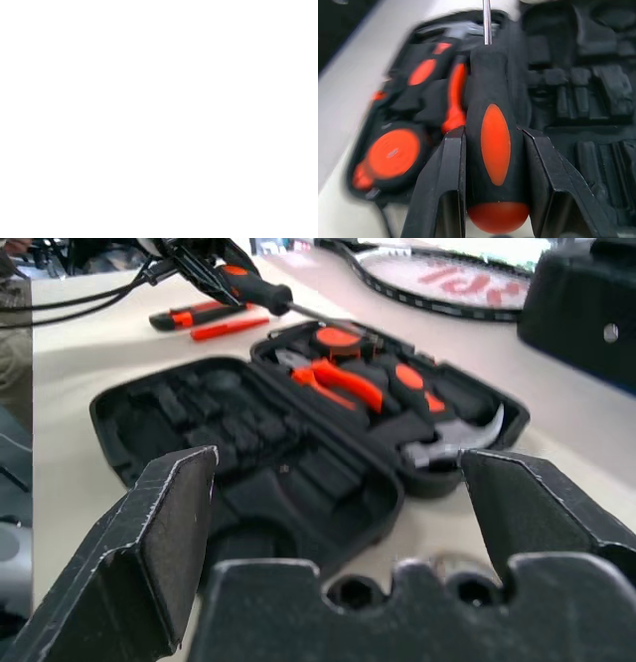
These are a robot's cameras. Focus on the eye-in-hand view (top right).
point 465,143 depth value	7.4 cm
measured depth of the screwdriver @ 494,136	7.6 cm
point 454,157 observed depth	6.5 cm
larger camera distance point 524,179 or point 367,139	point 367,139
